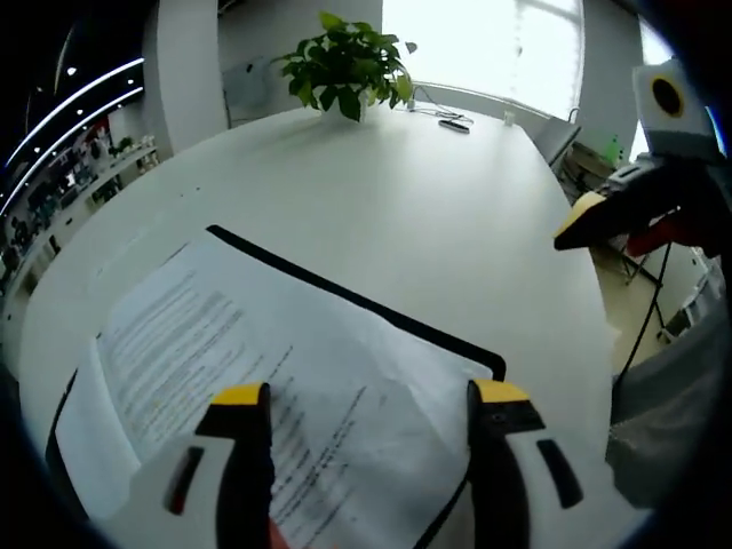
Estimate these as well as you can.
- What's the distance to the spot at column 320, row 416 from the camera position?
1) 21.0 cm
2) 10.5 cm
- 2
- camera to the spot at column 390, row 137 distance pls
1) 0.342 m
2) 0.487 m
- 2
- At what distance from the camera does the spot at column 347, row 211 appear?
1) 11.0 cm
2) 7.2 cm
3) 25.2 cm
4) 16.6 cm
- 3
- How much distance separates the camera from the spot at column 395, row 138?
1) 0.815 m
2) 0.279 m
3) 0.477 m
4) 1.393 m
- 3
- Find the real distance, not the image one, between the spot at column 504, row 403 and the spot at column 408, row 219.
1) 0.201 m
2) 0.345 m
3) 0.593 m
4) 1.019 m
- 1
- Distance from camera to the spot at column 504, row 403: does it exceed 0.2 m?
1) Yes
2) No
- 2
